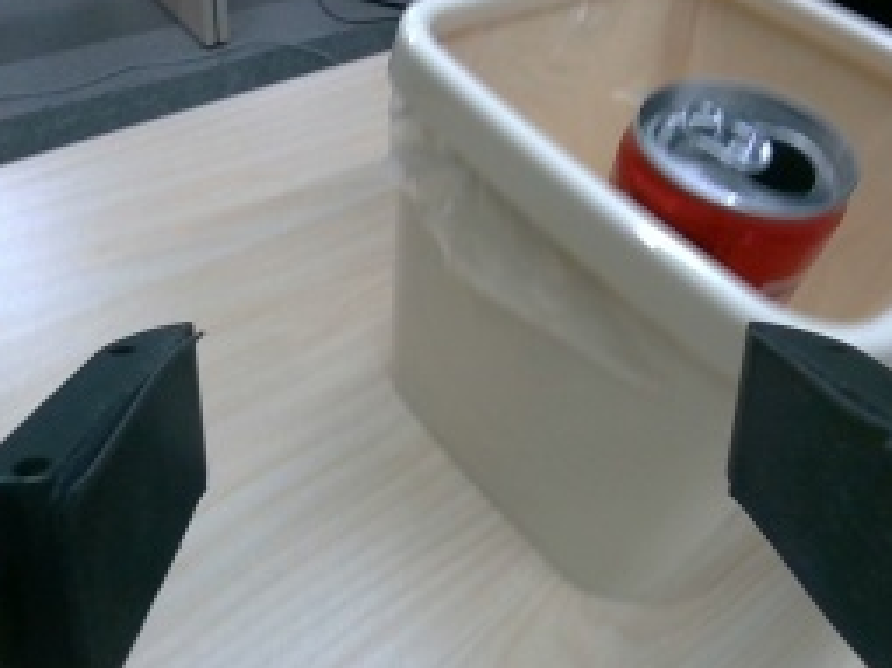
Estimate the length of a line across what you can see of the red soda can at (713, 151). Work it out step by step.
Actual size ≈ 5.4 cm
Endpoints: (646, 104), (831, 235)
Size in the image = √((831 − 646)² + (235 − 104)²) = 227 px
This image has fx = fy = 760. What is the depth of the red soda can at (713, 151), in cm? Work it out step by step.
Depth = focal length × actual size ÷ size in the image = 760 × 5.4 ÷ 227 = 18.1 cm
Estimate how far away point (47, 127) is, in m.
1.466
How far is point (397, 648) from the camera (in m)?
0.245
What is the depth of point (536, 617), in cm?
25.7
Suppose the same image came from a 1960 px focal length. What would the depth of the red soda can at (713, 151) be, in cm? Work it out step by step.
Depth = focal length × actual size ÷ size in the image = 1960 × 5.4 ÷ 227 = 46.6 cm
